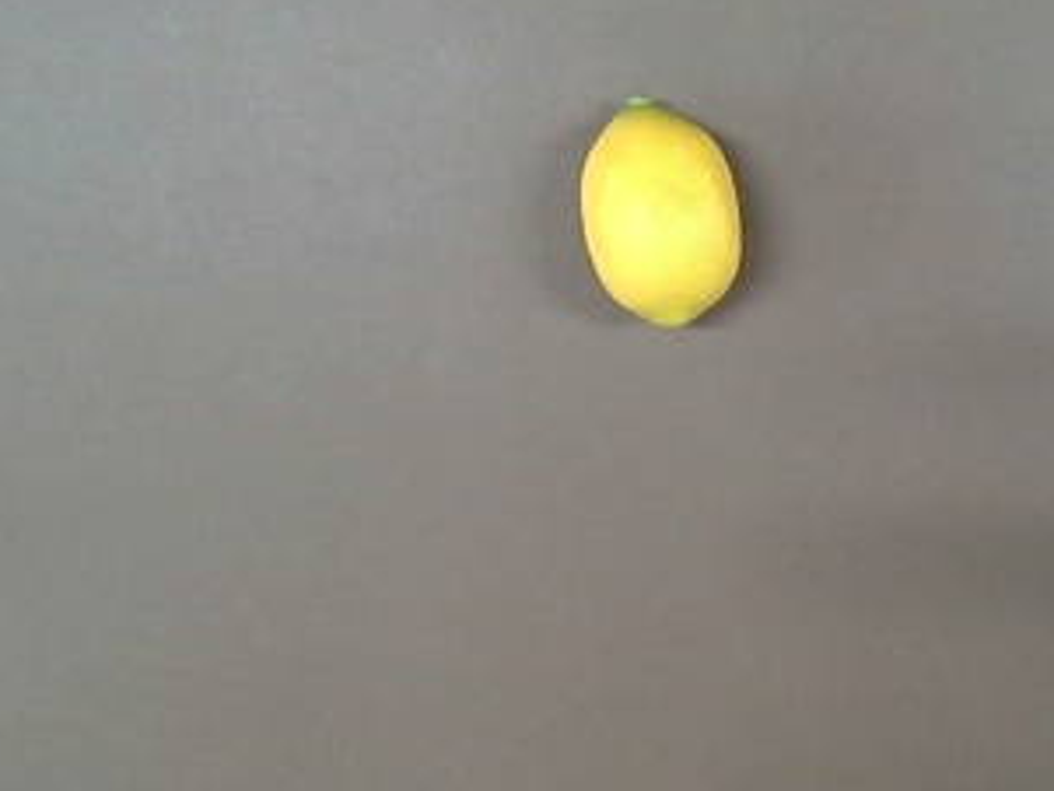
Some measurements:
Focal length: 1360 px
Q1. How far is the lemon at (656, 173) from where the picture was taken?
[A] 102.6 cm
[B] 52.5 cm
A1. B

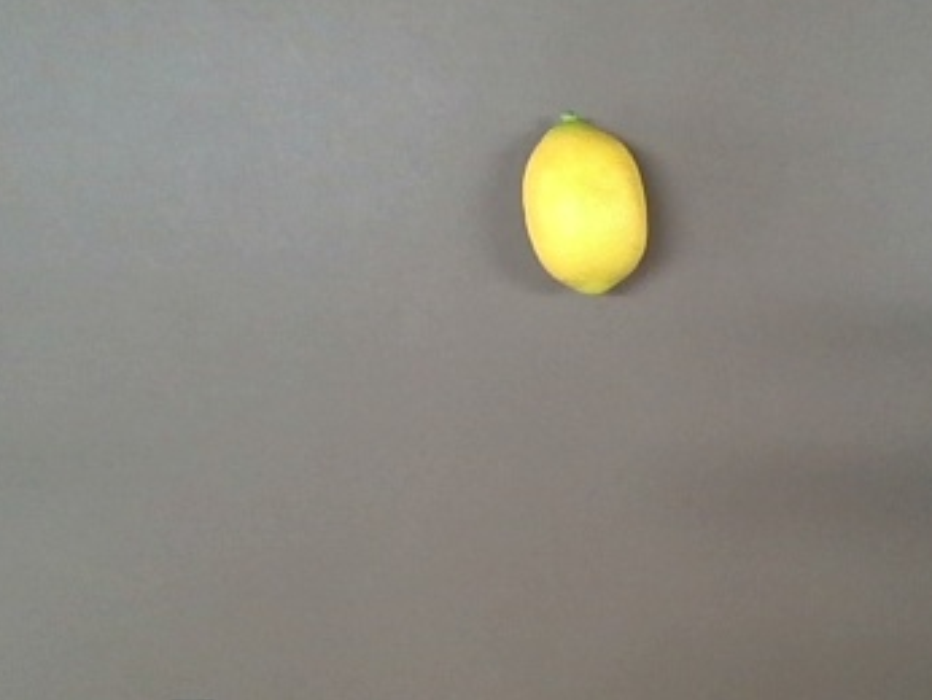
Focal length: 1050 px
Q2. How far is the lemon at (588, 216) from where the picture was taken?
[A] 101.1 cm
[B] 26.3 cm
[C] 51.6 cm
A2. C

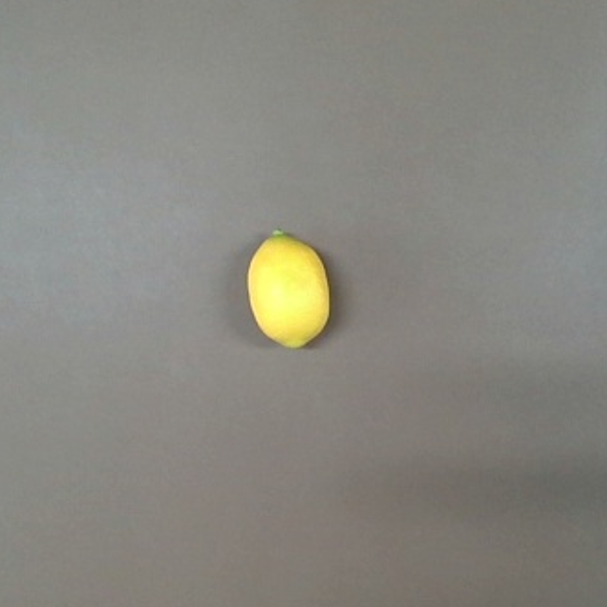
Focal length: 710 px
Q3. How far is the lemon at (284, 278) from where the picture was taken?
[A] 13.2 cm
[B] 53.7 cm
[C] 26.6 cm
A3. B

